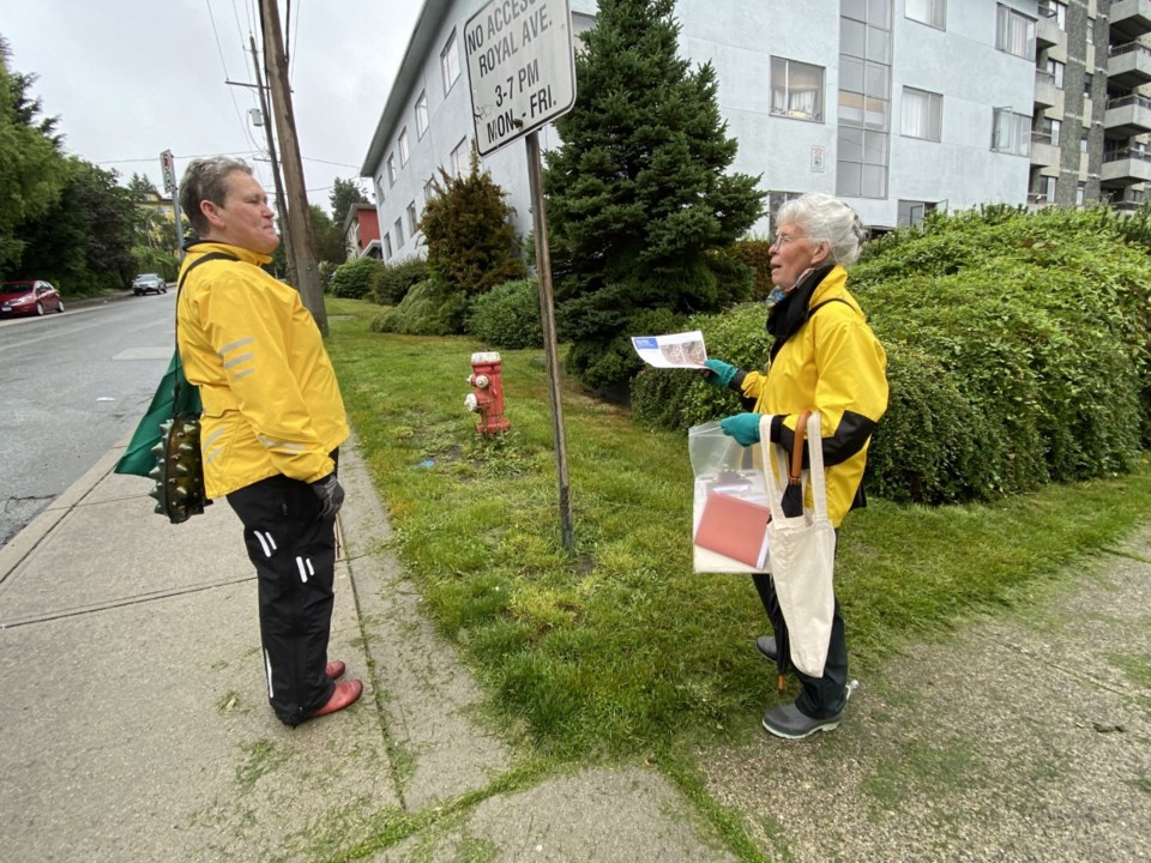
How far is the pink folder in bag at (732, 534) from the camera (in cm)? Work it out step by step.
Endpoints: (697, 526), (766, 548)
Actual size ~ 24.6 cm
Size in pixels = sqrt((766 - 697)**2 + (548 - 526)**2) = 72 px
Focal length ~ 630 px
Distance = focal length * actual size / size in pixels = 630 * 24.6 / 72 = 215.2 cm
